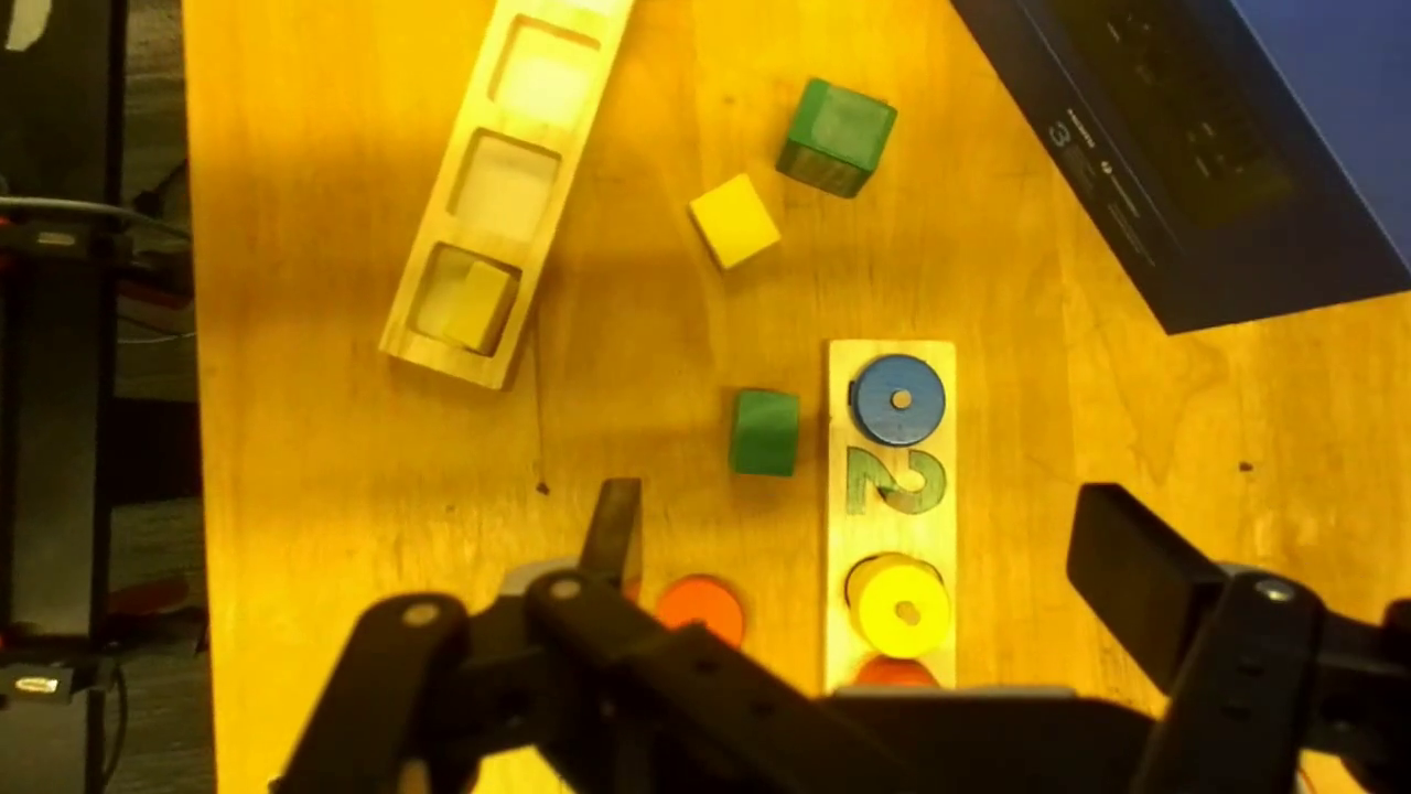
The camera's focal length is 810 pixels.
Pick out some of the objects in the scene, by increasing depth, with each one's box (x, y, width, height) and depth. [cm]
dark blue box: [952, 0, 459, 333], 25.9 cm
green wooden block: [776, 78, 121, 119], 30.5 cm
green wooden block: [730, 389, 69, 89], 32.1 cm
yellow wooden cylinder: [845, 554, 106, 105], 32.3 cm
yellow wooden block: [443, 259, 74, 96], 32.3 cm
wooden number puzzle board: [380, 0, 254, 388], 32.6 cm
blue wooden ring: [849, 354, 98, 94], 32.6 cm
yellow wooden block: [690, 174, 90, 96], 33.2 cm
wooden number puzzle board: [823, 341, 135, 352], 34.0 cm

